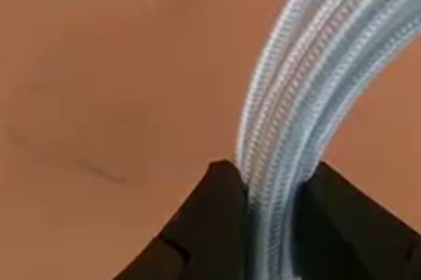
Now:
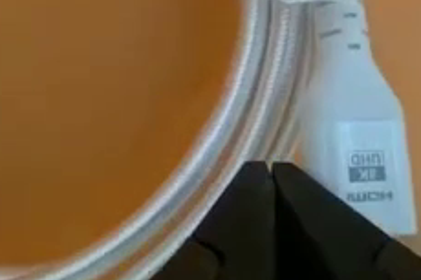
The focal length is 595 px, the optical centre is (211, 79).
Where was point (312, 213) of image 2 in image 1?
on the gripper
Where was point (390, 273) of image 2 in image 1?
on the gripper
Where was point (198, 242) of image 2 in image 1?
on the gripper
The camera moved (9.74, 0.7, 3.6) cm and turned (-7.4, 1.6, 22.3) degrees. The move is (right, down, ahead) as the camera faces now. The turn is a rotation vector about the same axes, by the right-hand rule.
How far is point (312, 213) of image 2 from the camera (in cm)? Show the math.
Same point in image 1: it moves with the camera, so can't triangulate
Depth ≈ 8.3 cm
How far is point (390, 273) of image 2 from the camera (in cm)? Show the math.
Same point in image 1: it moves with the camera, so can't triangulate
Depth ≈ 6.5 cm
